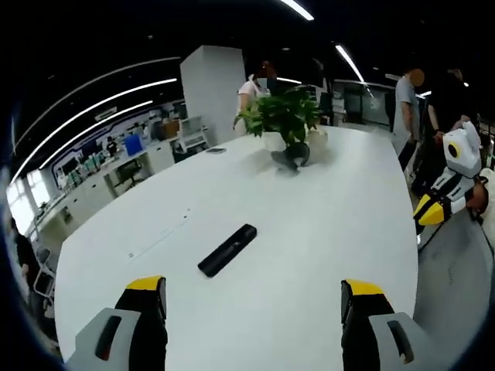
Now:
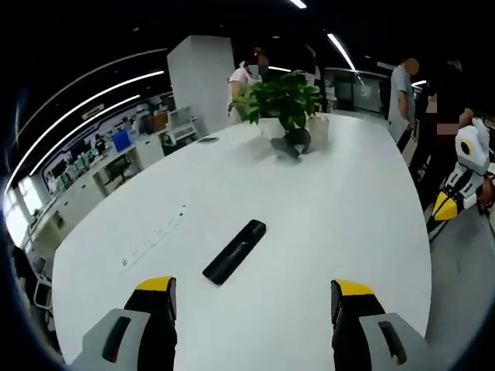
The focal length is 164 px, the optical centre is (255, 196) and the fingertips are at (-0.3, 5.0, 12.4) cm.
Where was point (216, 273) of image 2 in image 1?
[210, 268]
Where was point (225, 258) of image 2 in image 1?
[218, 254]
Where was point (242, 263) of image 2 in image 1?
[233, 261]
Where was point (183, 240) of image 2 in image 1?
[185, 239]
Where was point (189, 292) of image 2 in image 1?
[184, 283]
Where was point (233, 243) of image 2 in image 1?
[227, 242]
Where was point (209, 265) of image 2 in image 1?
[204, 260]
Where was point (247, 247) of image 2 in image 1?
[239, 247]
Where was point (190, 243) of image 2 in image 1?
[191, 242]
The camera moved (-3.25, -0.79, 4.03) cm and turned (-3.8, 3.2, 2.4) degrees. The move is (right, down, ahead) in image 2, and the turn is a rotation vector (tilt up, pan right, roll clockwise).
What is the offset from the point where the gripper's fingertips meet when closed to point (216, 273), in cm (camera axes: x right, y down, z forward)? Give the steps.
Same point in image 1: (210, 268)
Lens distortion: small
With the camera's turn undone = (210, 268) rotated by (3.8, -3.2, -2.4) degrees = (204, 258)
Parallax in y = 258 − 273 = -15 px
Pixels from centre = 258 − 196 = 62 px
Depth = (focal length × move down − pixels from centre × move ahead) ÷ parallax = (164 × (-0.79) − 62 × 4.03) ÷ (-15) = (-129.56 − 249.86) ÷ (-15) = -379.42 ÷ (-15) = 25.3 cm
Right of the camera ≈ -6.6 cm
Down from the camera ≈ 13.2 cm
Offset = (right, down, depth) − fingertips = (-6.6, 13.2, 25.3) − (-0.3, 5.0, 12.4) = (-6.3, 8.2, 12.9) cm
Between the fingers? no
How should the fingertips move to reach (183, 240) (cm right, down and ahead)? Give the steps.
Same point in image 1: (185, 239)
Lens distortion: small
With the camera's turn undone = (185, 239) rotated by (3.8, -3.2, -2.4) degrees = (177, 232)
Parallax in y = 232 − 240 = -8 px, too small to triangulate
Depth ≈ 32.6 cm
Right of the camera ≈ -15.7 cm
Down from the camera ≈ 9.6 cm
Offset = (right, down, depth) − fingertips = (-15.7, 9.6, 32.6) − (-0.3, 5.0, 12.4) = (-15.4, 4.6, 20.2) cm
Between the fingers? no
